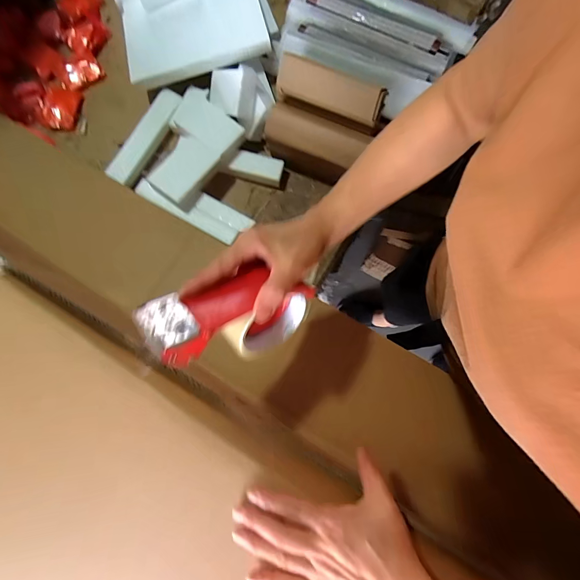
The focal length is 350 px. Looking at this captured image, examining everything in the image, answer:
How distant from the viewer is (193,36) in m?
0.674

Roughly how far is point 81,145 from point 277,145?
0.382 metres

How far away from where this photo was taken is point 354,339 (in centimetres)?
56.5

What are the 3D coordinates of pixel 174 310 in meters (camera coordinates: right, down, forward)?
(-0.100, 0.018, 0.306)

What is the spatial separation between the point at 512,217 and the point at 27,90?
0.833 metres

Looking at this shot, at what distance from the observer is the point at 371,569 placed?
29.2 centimetres

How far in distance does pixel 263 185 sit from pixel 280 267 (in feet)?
1.293

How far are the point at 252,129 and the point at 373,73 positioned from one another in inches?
9.37

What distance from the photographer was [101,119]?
675 millimetres

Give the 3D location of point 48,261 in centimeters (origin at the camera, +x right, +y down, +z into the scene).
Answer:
(-40.9, -4.7, 59.7)

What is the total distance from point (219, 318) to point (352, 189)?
18.5 centimetres

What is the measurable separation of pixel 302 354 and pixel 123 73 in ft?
2.180

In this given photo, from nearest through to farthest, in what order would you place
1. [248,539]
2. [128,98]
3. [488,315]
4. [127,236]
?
[488,315] → [248,539] → [127,236] → [128,98]

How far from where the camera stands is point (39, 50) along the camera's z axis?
66.3 cm

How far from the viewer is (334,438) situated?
1.746 feet

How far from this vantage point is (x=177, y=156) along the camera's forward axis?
0.611 meters

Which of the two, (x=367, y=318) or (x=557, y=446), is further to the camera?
(x=367, y=318)

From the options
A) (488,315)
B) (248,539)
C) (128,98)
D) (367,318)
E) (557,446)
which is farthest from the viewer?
(367,318)

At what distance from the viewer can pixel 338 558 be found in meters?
0.300

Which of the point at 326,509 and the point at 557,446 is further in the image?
the point at 326,509

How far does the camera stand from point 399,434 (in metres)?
0.543

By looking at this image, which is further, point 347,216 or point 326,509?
point 347,216

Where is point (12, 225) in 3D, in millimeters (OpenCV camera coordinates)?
(-477, -111, 606)
